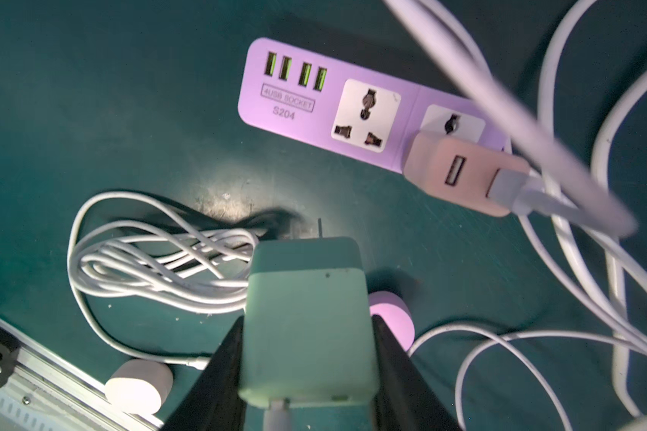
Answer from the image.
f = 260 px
<question>Quick check: the mint-green square adapter at (310, 363) wider than 9.4 centimeters? (Y/N)</question>
<answer>N</answer>
<question>hey which is further back, the purple power strip at (310, 115) or the mint-green square adapter at (310, 363)</question>
<answer>Between the purple power strip at (310, 115) and the mint-green square adapter at (310, 363), the more distant from the lens is the purple power strip.</answer>
